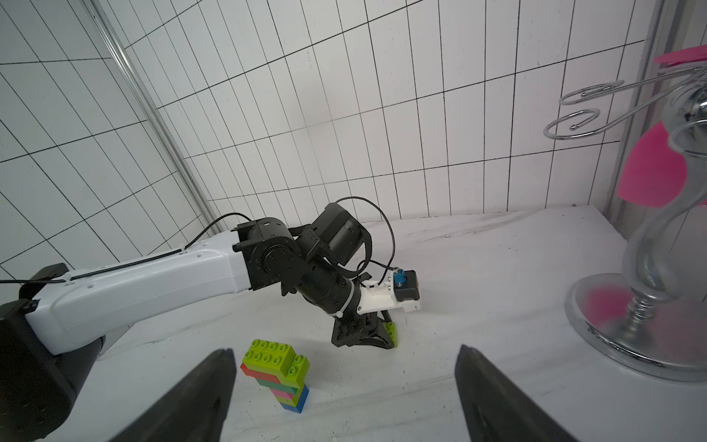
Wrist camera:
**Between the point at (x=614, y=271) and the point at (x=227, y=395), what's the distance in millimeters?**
~602 millimeters

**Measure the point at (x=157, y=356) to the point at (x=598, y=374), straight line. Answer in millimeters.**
I get 777 millimeters.

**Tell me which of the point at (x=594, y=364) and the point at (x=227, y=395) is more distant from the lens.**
The point at (x=594, y=364) is further away.

